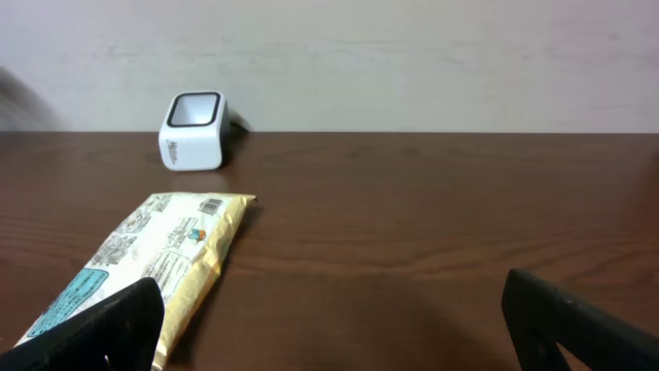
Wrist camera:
<question>For the spot at pixel (562, 170) and the spot at pixel (276, 287), which is farther from the camera?</question>
<answer>The spot at pixel (562, 170)</answer>
<question>At what distance from the camera does the spot at pixel (439, 52) appear? Measure in millimeters.</question>
<answer>Roughly 513 millimeters</answer>
<question>If you measured from the camera, would the spot at pixel (267, 67) or the spot at pixel (425, 325) be closer?</question>
<answer>The spot at pixel (425, 325)</answer>
